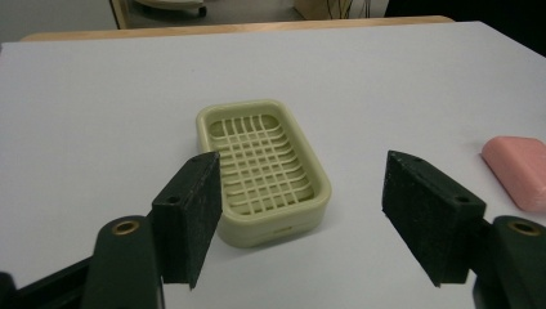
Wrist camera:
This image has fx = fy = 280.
### How far is point column 425, row 110 located from the soap dish @ column 264, row 169?
230mm

### What's nearer the camera in this picture, point column 426, row 247 or the bar @ column 520, row 170?
point column 426, row 247

### Of the two, the soap dish @ column 264, row 169 and point column 169, row 48, which is closest to the camera?
the soap dish @ column 264, row 169

